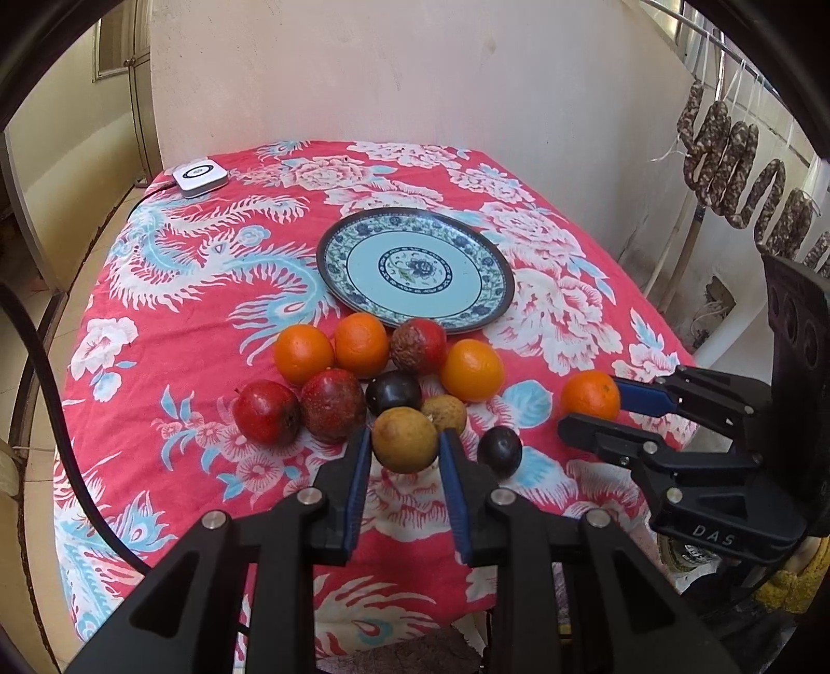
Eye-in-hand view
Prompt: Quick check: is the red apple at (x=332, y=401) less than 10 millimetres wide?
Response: no

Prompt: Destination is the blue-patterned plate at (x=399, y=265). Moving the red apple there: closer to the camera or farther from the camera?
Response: farther

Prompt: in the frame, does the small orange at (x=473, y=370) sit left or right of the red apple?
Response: right

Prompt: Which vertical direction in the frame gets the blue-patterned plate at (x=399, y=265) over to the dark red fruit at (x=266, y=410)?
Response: down

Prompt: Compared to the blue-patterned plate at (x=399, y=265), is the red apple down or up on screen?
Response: down

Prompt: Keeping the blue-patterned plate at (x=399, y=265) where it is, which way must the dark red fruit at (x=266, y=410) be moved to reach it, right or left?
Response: right

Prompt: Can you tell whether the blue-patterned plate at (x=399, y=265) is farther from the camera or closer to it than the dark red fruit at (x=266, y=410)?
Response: farther

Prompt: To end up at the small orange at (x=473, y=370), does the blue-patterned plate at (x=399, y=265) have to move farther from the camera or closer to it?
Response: closer

